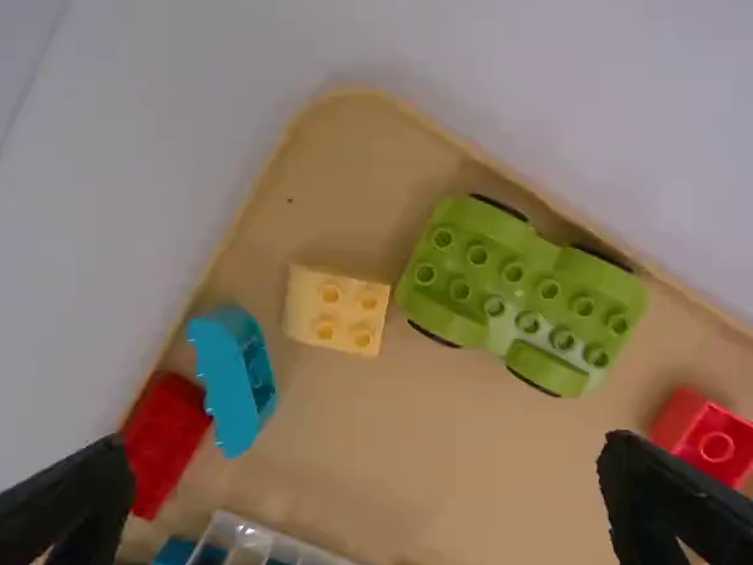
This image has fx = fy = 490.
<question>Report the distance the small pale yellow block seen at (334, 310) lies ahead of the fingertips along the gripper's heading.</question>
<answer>Still 121 mm.</answer>
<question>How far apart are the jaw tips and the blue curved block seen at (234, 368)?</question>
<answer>133 mm away.</answer>
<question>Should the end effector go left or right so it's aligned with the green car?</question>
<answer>Right, judging by the image.</answer>
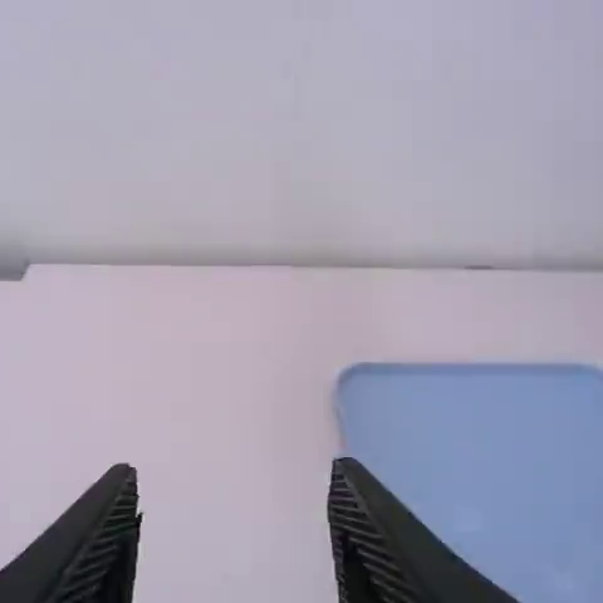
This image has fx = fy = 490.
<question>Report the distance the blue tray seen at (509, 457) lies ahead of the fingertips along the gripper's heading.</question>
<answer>Still 231 mm.</answer>
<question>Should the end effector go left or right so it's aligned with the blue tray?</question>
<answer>Right, judging by the image.</answer>
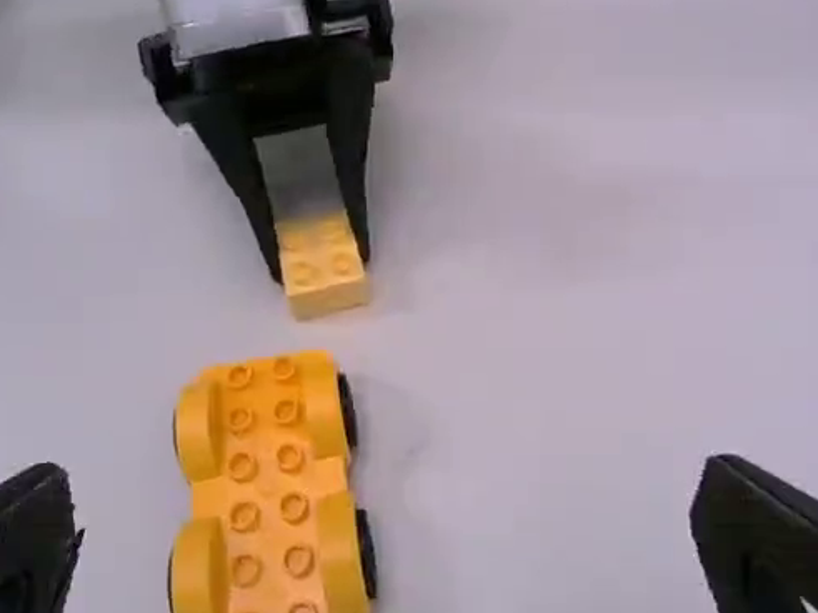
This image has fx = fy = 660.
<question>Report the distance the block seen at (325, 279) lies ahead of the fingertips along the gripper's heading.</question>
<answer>Still 158 mm.</answer>
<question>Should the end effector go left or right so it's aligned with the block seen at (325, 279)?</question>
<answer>Left, judging by the image.</answer>
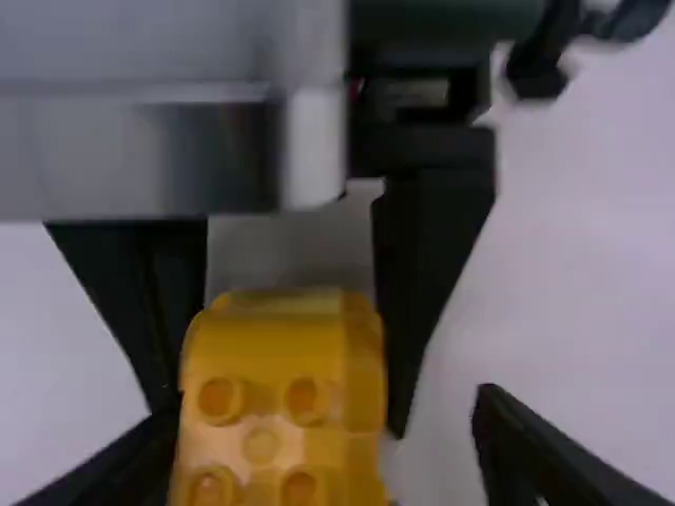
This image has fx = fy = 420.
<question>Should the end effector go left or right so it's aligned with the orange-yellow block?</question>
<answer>Left, judging by the image.</answer>
